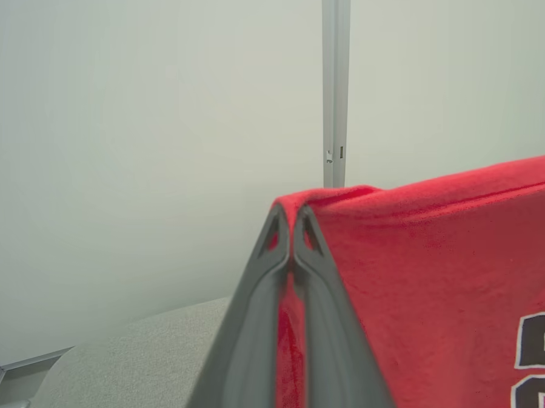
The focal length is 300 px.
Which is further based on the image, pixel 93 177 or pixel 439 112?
pixel 439 112

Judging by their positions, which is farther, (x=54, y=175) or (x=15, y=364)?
(x=15, y=364)

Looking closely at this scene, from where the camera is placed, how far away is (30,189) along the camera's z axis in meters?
0.546

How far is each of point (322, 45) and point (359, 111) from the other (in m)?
0.182

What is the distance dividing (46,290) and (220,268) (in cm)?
38.9

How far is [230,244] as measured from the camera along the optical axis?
2.496 ft

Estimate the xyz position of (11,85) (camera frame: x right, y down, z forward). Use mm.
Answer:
(-397, -182, 447)

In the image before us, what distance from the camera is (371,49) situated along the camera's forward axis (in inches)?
24.01

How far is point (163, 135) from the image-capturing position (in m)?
0.570

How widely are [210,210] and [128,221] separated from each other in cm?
17.3

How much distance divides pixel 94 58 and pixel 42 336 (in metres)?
0.663

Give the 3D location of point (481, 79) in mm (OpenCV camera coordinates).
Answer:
(524, -312, 706)

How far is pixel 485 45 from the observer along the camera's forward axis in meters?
0.666

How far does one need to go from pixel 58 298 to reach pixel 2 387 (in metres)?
0.275

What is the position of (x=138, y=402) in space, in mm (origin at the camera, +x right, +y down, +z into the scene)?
(-166, 250, 375)

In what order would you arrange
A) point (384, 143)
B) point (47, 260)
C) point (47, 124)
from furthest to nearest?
point (384, 143) → point (47, 260) → point (47, 124)

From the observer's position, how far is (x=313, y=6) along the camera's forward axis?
528 millimetres

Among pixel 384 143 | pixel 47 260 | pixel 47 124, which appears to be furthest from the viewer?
pixel 384 143

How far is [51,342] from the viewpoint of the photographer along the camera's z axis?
0.733 metres

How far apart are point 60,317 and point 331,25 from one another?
0.882m

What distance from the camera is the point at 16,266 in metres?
0.619

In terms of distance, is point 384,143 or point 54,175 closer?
point 54,175

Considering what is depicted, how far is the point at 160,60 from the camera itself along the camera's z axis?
49.9cm
